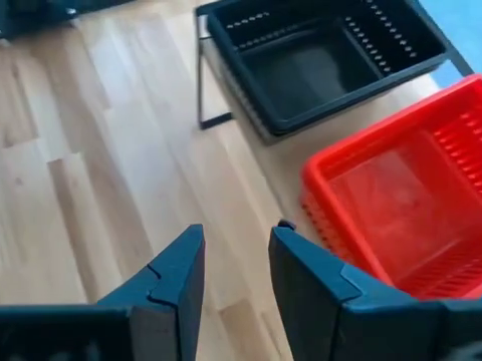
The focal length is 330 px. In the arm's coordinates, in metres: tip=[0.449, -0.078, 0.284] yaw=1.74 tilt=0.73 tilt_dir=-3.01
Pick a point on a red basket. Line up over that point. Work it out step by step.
Red basket: pixel (413, 202)
Going straight down, the gripper lands at: (208, 288)
Error right in the picture ≈ 0.165 m
Error up in the picture ≈ 0.061 m
Picture right, in the arm's axes = (cos(yaw), sin(yaw)) = (cos(1.74), sin(1.74)) = (-0.168, 0.986)
Picture up, in the arm's axes = (-sin(yaw), cos(yaw)) = (-0.986, -0.168)
Move = error right × picture right + error up × picture up = 0.165 × (-0.168, 0.986) + 0.061 × (-0.986, -0.168) = (-0.088, 0.152) m
New position = tip + move = (0.449, -0.078) + (-0.088, 0.152) = (0.361, 0.074) m
Length of the move = √((-0.088)² + 0.152²) = 0.176 m
Lined up to begin with (within 0.02 m)? 0.176 ≥ 0.02, so no
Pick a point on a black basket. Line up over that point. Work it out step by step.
Black basket: pixel (322, 54)
Going straight down, the gripper lands at: (208, 288)
Error right in the picture ≈ 0.102 m
Error up in the picture ≈ 0.203 m
Picture right, in the arm's axes = (cos(yaw), sin(yaw)) = (cos(1.74), sin(1.74)) = (-0.168, 0.986)
Picture up, in the arm's axes = (-sin(yaw), cos(yaw)) = (-0.986, -0.168)
Move = error right × picture right + error up × picture up = 0.102 × (-0.168, 0.986) + 0.203 × (-0.986, -0.168) = (-0.217, 0.066) m
New position = tip + move = (0.449, -0.078) + (-0.217, 0.066) = (0.232, -0.012) m
Length of the move = √((-0.217)² + 0.066²) = 0.227 m
Lined up to begin with (within 0.02 m)? 0.227 ≥ 0.02, so no
